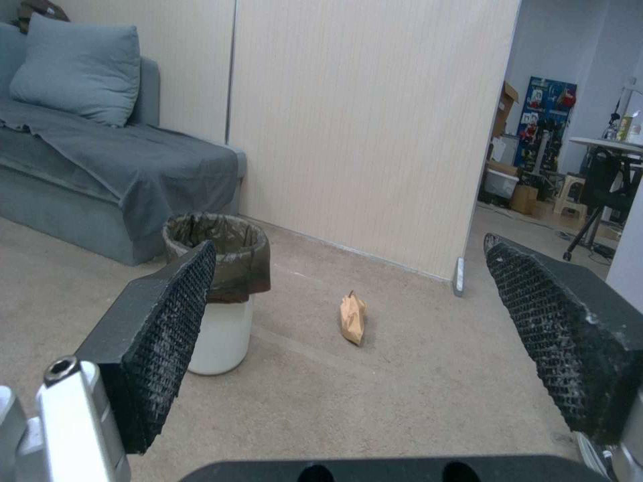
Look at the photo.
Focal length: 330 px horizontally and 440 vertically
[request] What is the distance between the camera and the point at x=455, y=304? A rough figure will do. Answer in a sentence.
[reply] It's roughly 1.4 m from the lens.
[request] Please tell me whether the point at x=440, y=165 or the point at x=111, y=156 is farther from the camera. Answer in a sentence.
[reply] The point at x=440, y=165 is further.
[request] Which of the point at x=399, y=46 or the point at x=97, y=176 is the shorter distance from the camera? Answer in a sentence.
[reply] It looks like the point at x=97, y=176 is nearer.
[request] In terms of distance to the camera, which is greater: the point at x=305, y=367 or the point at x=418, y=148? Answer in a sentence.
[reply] The point at x=418, y=148 is deeper.
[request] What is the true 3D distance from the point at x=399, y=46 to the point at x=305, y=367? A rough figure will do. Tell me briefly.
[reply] Close to 1.1 m.
